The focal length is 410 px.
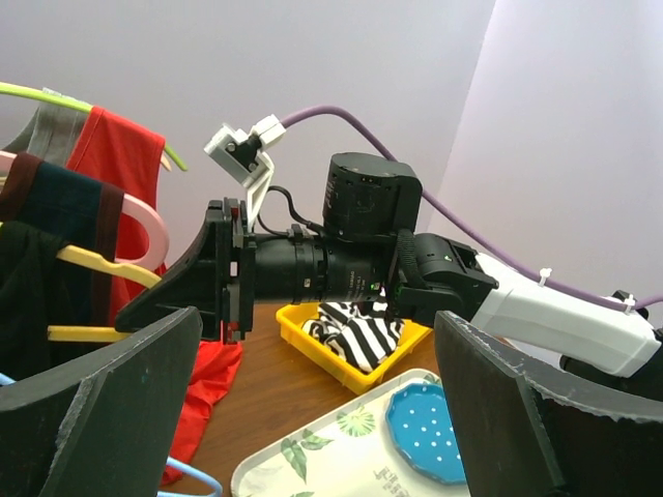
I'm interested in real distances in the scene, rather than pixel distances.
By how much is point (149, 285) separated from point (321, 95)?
0.61 m

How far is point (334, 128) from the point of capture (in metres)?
0.90

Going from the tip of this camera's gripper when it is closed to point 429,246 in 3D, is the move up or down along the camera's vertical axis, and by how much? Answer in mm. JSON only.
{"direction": "up", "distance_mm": 29}

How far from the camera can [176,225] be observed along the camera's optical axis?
0.81m

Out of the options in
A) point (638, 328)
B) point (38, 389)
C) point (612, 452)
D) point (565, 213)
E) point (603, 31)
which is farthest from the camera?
point (565, 213)

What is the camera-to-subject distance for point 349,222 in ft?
0.99

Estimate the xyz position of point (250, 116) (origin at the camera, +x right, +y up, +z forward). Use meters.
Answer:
(-0.170, 0.262, 0.779)

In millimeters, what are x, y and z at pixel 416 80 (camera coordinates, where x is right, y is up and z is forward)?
(185, 403, 944)

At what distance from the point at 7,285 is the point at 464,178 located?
1.03 m

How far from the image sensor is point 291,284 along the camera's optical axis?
0.31 m

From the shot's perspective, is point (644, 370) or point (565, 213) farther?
point (565, 213)

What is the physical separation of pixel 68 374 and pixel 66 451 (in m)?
0.02

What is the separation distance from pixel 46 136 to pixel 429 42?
794mm

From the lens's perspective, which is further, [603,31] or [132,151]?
[603,31]

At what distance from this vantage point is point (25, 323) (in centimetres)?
31.6

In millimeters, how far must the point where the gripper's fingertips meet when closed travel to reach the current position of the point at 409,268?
175

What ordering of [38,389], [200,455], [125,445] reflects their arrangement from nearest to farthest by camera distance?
[38,389]
[125,445]
[200,455]

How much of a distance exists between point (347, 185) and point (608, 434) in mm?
249

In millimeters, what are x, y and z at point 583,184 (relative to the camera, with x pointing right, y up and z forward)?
(516, 141, 839)

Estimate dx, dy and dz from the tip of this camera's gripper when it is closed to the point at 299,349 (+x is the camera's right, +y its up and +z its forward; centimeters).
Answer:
(-7.0, -17.6, 68.2)

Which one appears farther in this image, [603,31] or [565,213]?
[565,213]

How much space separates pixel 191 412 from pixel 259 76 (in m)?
0.60

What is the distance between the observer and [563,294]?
0.36 m

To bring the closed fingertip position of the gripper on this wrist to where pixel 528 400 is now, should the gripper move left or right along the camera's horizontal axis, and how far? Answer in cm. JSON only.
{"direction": "right", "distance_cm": 4.5}

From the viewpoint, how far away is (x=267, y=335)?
86.3 cm

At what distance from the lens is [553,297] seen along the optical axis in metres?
0.35

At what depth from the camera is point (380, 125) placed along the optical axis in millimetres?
955
